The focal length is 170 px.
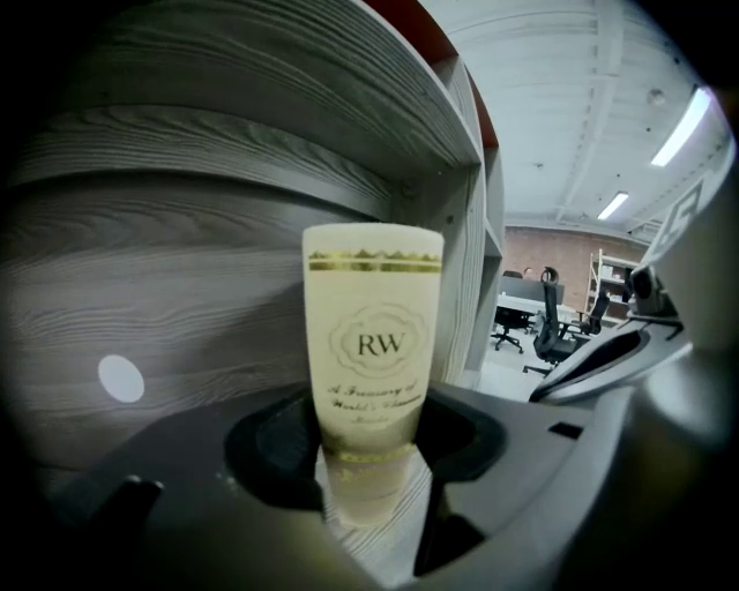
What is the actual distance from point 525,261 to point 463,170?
4911mm

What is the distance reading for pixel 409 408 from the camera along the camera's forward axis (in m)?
0.061

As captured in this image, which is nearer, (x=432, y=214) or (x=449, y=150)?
(x=449, y=150)

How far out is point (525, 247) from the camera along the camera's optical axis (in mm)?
3289

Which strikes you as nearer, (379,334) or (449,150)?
(379,334)

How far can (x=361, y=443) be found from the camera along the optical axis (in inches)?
2.37

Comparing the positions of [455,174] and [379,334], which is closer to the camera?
[379,334]

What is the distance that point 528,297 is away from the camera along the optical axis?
1.538 metres

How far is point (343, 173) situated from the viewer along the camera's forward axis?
0.505 feet

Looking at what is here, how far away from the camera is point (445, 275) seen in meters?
0.166

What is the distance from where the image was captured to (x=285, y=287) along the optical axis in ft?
0.519

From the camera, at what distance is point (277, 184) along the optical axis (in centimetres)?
11.9

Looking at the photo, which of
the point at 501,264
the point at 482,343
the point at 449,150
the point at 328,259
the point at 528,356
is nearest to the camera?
the point at 328,259

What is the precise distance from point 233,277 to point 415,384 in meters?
0.152

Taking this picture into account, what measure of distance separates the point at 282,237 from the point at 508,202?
461.9 centimetres

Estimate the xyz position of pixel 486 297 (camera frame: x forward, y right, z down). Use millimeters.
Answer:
(339, 256, 2)

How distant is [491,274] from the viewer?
329 mm

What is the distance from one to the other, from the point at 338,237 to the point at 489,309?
398mm

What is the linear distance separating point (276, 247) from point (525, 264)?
5040 millimetres

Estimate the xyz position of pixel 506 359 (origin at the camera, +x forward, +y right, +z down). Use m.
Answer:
(1.739, 1.668, 0.772)

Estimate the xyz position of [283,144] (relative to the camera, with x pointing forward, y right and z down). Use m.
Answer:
(0.108, -0.071, -0.125)

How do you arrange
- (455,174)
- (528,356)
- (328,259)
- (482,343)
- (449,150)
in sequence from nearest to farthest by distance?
(328,259) < (449,150) < (455,174) < (482,343) < (528,356)

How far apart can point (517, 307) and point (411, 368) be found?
2.101 metres
